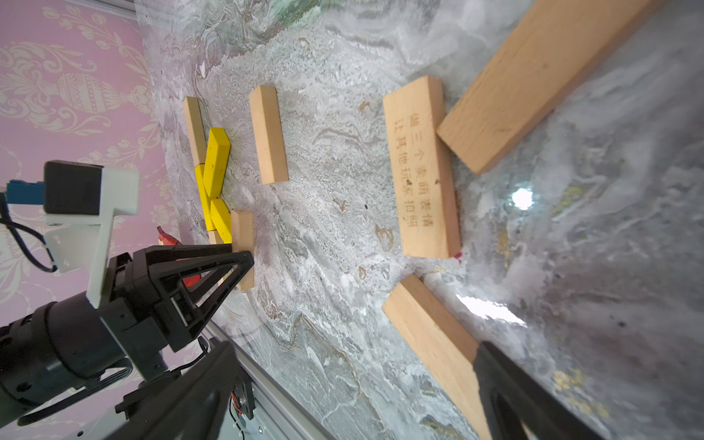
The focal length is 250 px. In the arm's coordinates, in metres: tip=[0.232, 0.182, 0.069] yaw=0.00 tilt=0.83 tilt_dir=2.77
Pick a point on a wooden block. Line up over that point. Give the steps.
Wooden block: at (414, 107)
Going straight down, the gripper lands at: (417, 309)
Gap right in the picture ~ -0.005 m
Gap up in the picture ~ 0.092 m
Picture right, in the arm's axes = (cos(yaw), sin(yaw)) = (cos(0.00), sin(0.00)) = (1.000, 0.000)
Picture up, in the arm's axes = (-sin(yaw), cos(yaw)) = (0.000, 1.000)
Move = gap right * picture right + gap up * picture up = -0.005 * (1.000, 0.000) + 0.092 * (0.000, 1.000) = (-0.005, 0.092) m
Target = tip + move = (0.232, 0.182) + (-0.005, 0.092) = (0.227, 0.274) m
Length of the move = sqrt((-0.005)**2 + 0.092**2) = 0.092 m
Lined up before the move (within 0.02 m)? 0.092 >= 0.02, so no
